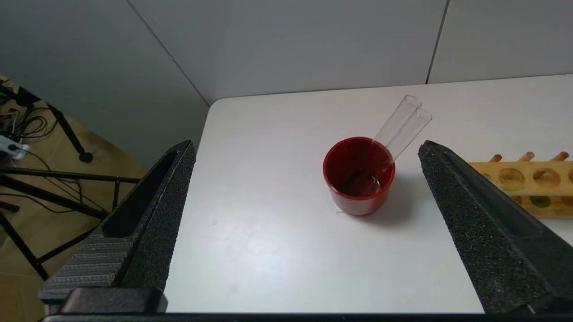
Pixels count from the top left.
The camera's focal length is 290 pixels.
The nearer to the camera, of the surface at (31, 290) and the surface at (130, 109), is the surface at (130, 109).
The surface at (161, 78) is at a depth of 54.1 centimeters.
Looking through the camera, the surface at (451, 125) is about 43.8 centimeters away.
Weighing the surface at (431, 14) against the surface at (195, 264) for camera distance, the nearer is the surface at (431, 14).
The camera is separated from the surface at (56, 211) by 163.0 centimeters.
